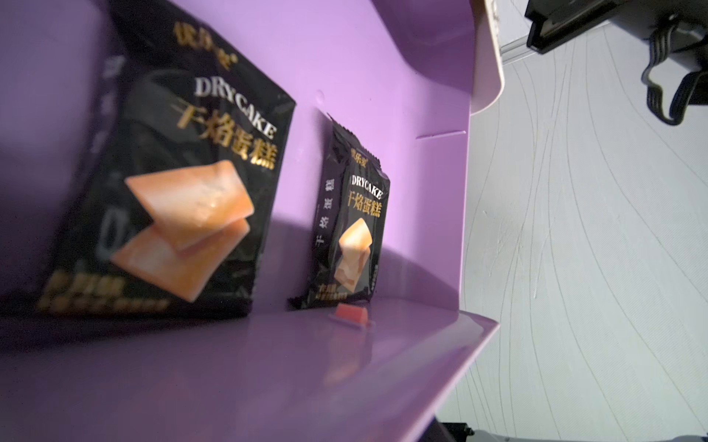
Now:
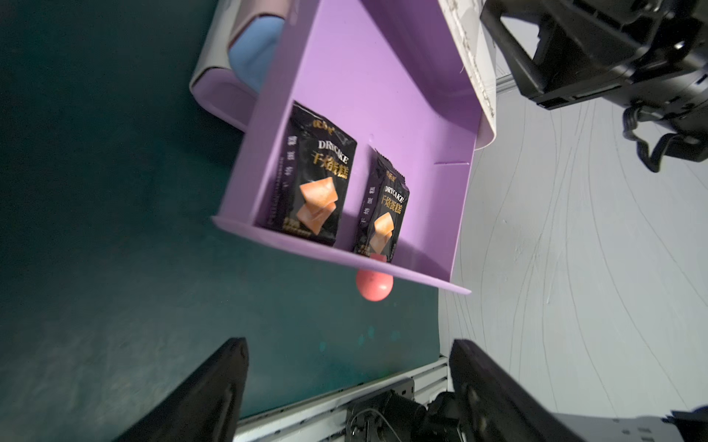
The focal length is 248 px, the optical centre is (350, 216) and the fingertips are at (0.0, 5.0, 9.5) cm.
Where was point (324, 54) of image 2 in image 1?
out of view
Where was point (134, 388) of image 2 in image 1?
out of view
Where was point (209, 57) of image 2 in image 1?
out of view
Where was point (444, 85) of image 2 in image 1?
[418, 28]
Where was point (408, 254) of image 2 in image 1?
[396, 269]
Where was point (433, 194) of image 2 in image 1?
[419, 180]
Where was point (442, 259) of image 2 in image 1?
[445, 271]
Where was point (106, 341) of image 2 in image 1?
out of view
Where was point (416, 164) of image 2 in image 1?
[393, 140]
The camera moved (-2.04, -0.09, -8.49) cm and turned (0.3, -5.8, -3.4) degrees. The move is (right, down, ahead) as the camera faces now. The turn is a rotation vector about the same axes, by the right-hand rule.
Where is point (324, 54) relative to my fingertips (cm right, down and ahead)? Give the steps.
Match in image 1: out of view, so can't triangulate
Depth by eye ≈ 16.1 cm
Right of the camera ≈ -1.7 cm
Down from the camera ≈ -9.9 cm
Offset = (right, down, depth) - fingertips = (-1.7, -9.9, 16.1) - (0.0, 5.0, 9.5) = (-1.7, -14.9, 6.6) cm
Between the fingers? no
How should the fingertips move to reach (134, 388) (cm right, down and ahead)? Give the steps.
Match in image 1: out of view, so can't triangulate
Depth by eye ≈ 18.7 cm
Right of the camera ≈ -16.4 cm
Down from the camera ≈ 12.2 cm
Offset = (right, down, depth) - fingertips = (-16.4, 12.2, 18.7) - (0.0, 5.0, 9.5) = (-16.4, 7.2, 9.2) cm
Between the fingers? no
